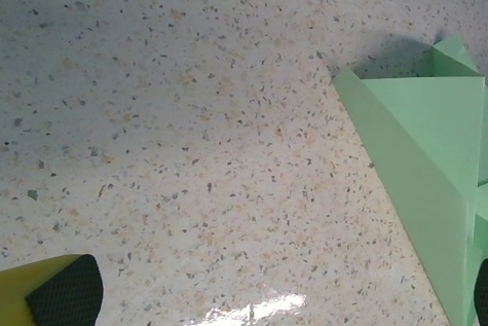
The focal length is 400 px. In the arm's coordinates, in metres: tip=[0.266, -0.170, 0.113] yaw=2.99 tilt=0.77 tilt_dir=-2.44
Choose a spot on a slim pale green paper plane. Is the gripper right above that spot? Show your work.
Slim pale green paper plane: at (442, 146)
Where the gripper would land: (164, 221)
Gap right in the image ≈ 0.134 m
Gap up in the image ≈ 0.036 m
Image right, in the arm's axes = (cos(yaw), sin(yaw)) = (cos(2.99), sin(2.99)) = (-0.989, 0.151)
Image up, in the arm's axes = (-sin(yaw), cos(yaw)) = (-0.151, -0.989)
Move = gap right × image right + gap up × image up = 0.134 × (-0.989, 0.151) + 0.036 × (-0.151, -0.989) = (-0.138, -0.015) m
New position = tip + move = (0.266, -0.170) + (-0.138, -0.015) = (0.128, -0.185) m
Distance to move = √((-0.138)² + (-0.015)²) = 0.139 m
Lined up (within 0.02 m)? 0.139 ≥ 0.02, so no
